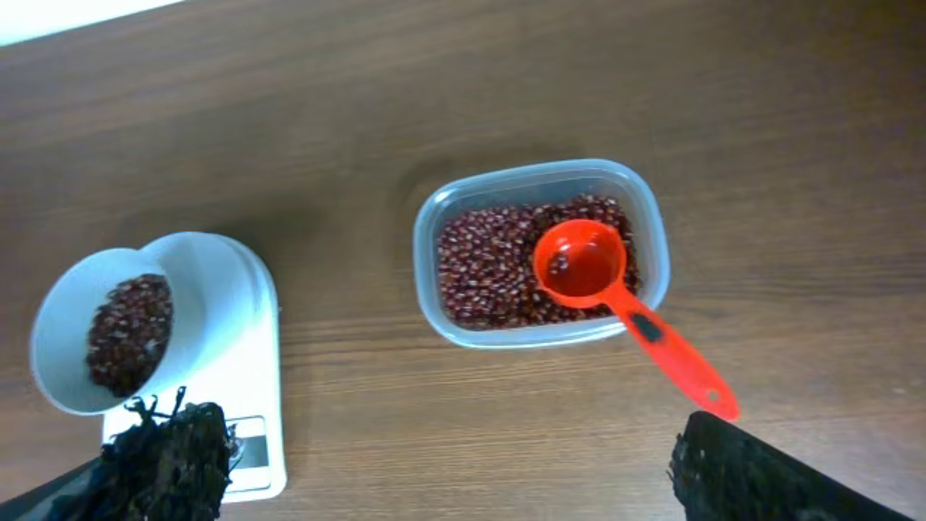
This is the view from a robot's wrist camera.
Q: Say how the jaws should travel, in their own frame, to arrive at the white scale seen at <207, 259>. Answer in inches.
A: 8.4 in to the left; 3.6 in down; 11.1 in forward
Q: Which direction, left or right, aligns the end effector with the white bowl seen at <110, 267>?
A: left
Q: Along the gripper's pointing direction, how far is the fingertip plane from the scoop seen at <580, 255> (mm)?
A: 230 mm
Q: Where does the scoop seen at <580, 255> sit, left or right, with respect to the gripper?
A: right
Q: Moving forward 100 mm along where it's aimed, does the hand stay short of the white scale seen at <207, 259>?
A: yes
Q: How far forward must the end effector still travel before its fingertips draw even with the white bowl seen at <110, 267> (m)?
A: 0.261 m
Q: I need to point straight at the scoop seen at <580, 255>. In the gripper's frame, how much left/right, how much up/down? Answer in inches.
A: 3.3 in to the right; 2.5 in down
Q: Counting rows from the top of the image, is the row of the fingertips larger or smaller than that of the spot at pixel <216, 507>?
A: smaller
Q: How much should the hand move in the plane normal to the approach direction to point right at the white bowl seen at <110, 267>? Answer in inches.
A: 11.0 in to the left; 3.5 in down
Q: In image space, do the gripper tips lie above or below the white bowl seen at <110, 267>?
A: below
